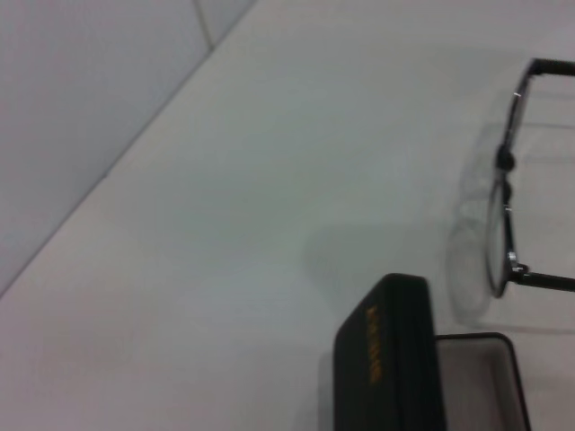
**Question:** Please tell me whether the spot at pixel column 440, row 303 or the pale wall near column 81, row 108 is farther from the camera.
**Answer:** the pale wall near column 81, row 108

**Question:** Looking at this photo, what's the depth of the spot at pixel column 178, row 90?
**Answer:** 419 millimetres

**Question:** How far into the scene is the spot at pixel column 321, row 163, counting from the camera?
**Answer:** 353 millimetres

**Question:** Is the spot at pixel column 20, row 30 out past 720 millimetres from the camera? Reply YES or NO.
**Answer:** NO

**Question:** I need the depth offset of the spot at pixel column 29, row 229 relative to the spot at pixel column 449, row 315, please.
**Answer:** 62 millimetres

